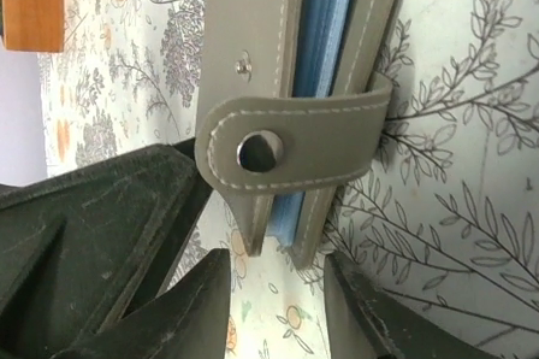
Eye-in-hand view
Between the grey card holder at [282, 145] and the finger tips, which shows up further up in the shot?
the grey card holder at [282, 145]
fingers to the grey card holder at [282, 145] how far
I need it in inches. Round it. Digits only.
2
